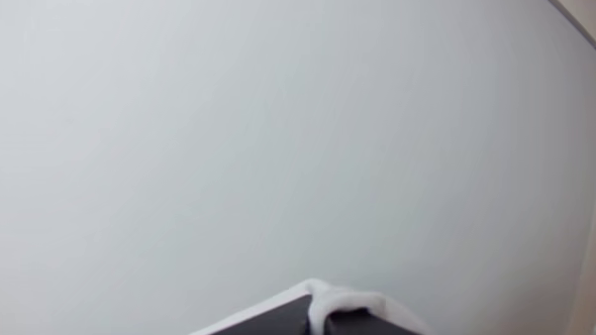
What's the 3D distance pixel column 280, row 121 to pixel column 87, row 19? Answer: Approximately 37.1 cm.
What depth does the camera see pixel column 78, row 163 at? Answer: Approximately 45.3 cm.
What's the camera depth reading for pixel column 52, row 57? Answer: Approximately 43.9 cm.
